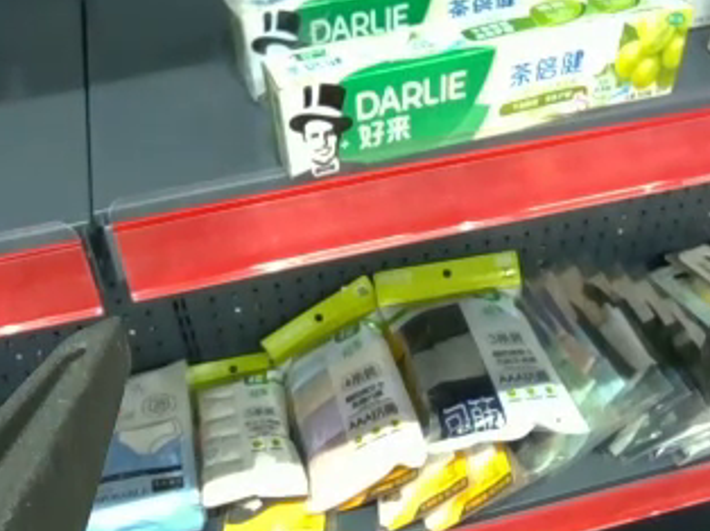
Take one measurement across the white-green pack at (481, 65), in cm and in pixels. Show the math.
Real size ~ 5.4 cm
Endpoints: (472, 25), (498, 133)
Size in pixels = sqrt((498 - 472)**2 + (133 - 25)**2) = 111 px
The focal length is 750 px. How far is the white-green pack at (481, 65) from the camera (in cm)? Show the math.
Depth = focal length * real size / size in pixels = 750 * 5.4 / 111 = 36.5 cm
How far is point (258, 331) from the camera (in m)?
0.837
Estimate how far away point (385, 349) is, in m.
0.750
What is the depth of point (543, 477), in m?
0.714
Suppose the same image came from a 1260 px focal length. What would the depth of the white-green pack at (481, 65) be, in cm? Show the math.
Depth = focal length * real size / size in pixels = 1260 * 5.4 / 111 = 61.3 cm
